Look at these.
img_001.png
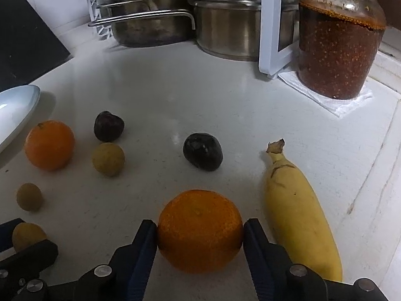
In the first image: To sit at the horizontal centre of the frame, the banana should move left.
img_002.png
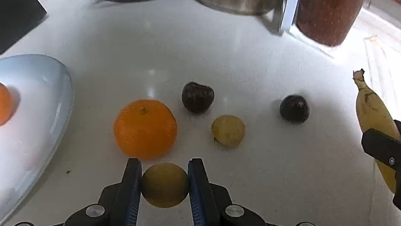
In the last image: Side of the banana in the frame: right.
